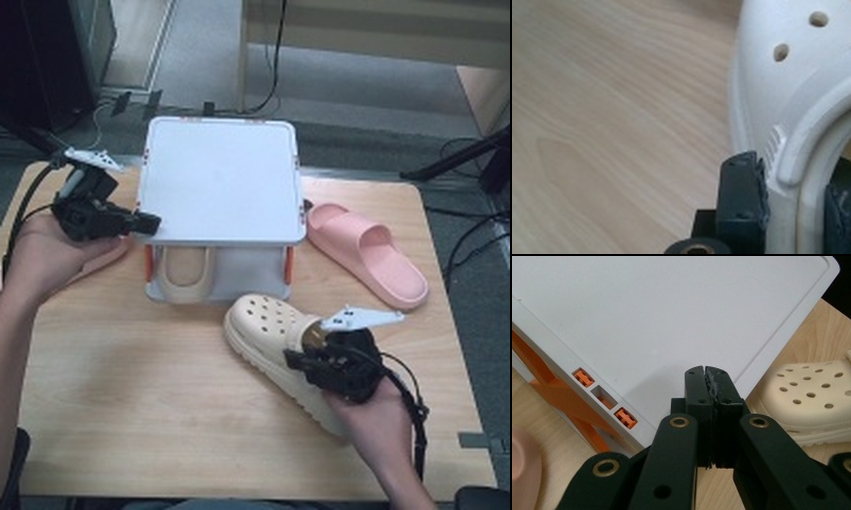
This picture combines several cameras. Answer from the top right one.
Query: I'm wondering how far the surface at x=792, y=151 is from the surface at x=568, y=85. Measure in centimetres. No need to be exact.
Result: 23 centimeters
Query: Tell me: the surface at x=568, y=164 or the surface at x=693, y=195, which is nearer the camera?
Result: the surface at x=693, y=195
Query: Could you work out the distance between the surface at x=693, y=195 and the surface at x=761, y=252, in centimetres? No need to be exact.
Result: 14 centimeters
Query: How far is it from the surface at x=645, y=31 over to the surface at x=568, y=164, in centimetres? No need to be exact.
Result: 10 centimeters
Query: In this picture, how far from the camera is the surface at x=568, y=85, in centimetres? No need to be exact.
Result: 29 centimeters
